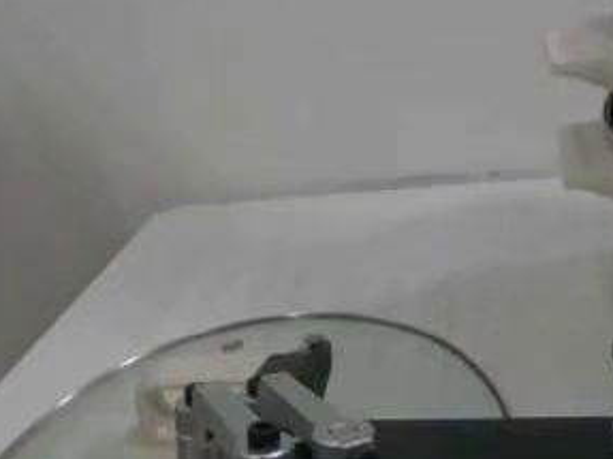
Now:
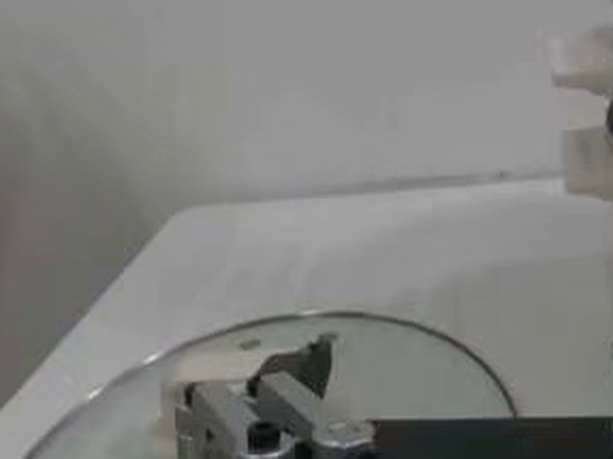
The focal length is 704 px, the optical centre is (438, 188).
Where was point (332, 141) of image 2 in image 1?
[320, 139]
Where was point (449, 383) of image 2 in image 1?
[440, 384]
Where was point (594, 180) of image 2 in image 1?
[592, 175]
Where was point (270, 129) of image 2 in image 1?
[256, 126]
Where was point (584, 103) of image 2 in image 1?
[581, 97]
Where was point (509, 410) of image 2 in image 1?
[500, 411]
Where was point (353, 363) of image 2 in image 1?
[347, 365]
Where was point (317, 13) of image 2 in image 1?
[305, 8]
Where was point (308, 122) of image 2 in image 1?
[295, 119]
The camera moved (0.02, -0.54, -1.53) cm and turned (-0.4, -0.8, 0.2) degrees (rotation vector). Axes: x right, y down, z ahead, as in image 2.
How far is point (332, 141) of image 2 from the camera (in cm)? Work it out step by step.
Same point in image 1: (320, 139)
Lens distortion: small
Without the rotation = (320, 139) rotated by (0.4, 0.8, -0.2) degrees = (330, 135)
Shift in y = 135 − 141 = -6 px, too small to triangulate
Depth ≈ 70.5 cm
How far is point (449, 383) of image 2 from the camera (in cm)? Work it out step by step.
Same point in image 1: (440, 384)
Lens distortion: small
Without the rotation = (440, 384) rotated by (0.4, 0.8, -0.2) degrees = (450, 379)
Shift in y = 379 − 383 = -4 px, too small to triangulate
Depth ≈ 42.5 cm
